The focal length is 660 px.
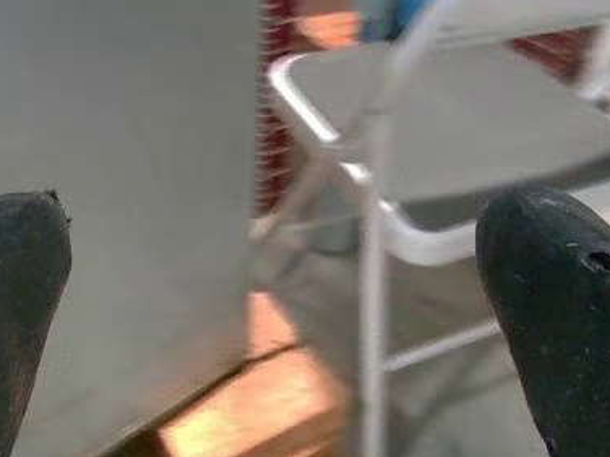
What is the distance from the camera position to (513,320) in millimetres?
96

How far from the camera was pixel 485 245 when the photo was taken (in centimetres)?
10.5

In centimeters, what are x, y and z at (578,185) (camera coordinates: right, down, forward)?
(30.8, -5.0, 77.2)

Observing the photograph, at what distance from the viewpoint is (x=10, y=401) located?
3.03 inches

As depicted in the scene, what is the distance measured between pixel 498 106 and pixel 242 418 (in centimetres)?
50.4

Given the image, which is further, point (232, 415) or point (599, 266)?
point (232, 415)

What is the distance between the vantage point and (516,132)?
0.820 m

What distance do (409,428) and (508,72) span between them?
20.46 inches

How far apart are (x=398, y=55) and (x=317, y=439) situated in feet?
1.512

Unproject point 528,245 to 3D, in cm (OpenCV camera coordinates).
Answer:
(3.0, 0.2, 9.1)

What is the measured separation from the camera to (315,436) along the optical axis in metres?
0.787

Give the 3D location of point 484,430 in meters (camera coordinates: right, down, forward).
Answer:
(0.251, 0.285, 0.970)

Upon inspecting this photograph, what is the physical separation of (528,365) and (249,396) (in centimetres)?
71.9

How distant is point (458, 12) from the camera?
1.708ft

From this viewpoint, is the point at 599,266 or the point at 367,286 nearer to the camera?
the point at 599,266

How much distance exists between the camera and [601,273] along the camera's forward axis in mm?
77

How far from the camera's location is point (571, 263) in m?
0.081

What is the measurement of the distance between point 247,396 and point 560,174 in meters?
0.445

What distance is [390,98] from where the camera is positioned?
619 mm

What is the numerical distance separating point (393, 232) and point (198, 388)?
27.8 cm
